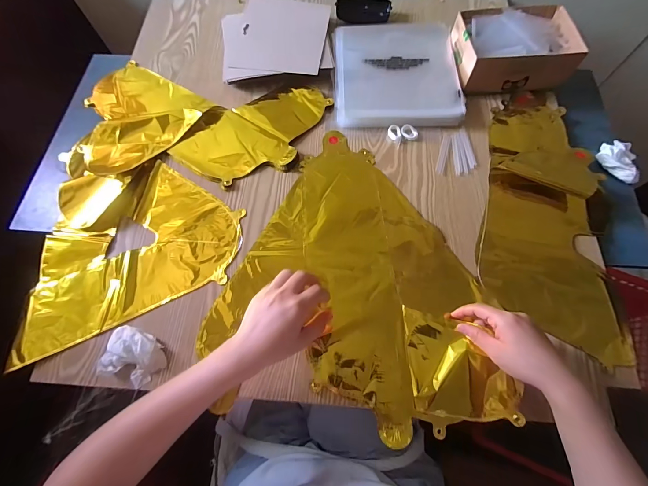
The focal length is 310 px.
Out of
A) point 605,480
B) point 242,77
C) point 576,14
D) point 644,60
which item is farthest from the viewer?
point 644,60

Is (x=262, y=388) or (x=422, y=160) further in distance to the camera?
(x=422, y=160)

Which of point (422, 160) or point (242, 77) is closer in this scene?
point (422, 160)

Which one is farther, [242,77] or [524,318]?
[242,77]

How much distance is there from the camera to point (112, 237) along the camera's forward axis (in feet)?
1.555

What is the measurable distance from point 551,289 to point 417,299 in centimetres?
17.8

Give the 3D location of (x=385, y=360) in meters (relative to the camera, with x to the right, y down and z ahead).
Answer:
(0.079, 0.151, 0.397)

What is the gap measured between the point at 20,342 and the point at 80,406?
1.578ft

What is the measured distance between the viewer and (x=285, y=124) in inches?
21.43

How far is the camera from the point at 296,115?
549mm

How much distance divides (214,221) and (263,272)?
4.60 inches

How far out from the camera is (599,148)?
0.524m

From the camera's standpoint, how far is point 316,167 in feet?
1.669

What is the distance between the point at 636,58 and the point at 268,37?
1.536 meters

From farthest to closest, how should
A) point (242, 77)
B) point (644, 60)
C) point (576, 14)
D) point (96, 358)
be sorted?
point (644, 60)
point (576, 14)
point (242, 77)
point (96, 358)

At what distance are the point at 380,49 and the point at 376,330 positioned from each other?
0.504 meters

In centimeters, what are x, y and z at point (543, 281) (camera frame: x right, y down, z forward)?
(29.9, 5.3, 42.2)

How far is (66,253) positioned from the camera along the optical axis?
46.7 cm

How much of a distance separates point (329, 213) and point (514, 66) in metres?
0.409

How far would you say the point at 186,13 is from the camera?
26.15 inches

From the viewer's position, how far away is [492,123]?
1.774 ft

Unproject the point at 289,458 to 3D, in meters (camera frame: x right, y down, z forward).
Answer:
(-0.051, 0.316, 0.454)

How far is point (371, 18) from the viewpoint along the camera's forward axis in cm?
64.1
